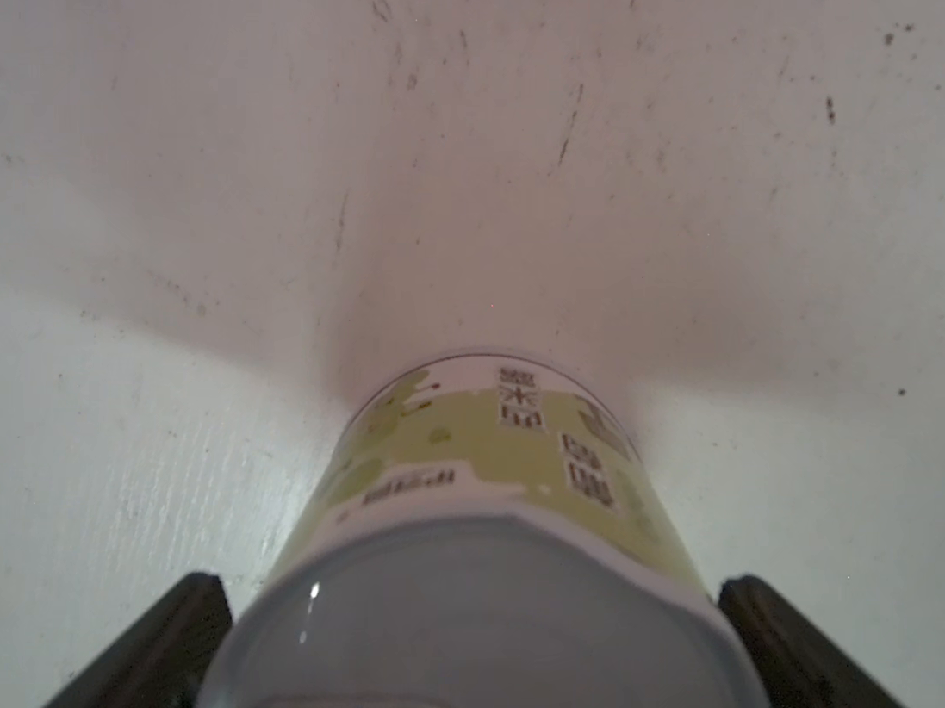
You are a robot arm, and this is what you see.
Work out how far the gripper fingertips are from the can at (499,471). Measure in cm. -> My estimate: 3.2 centimetres.
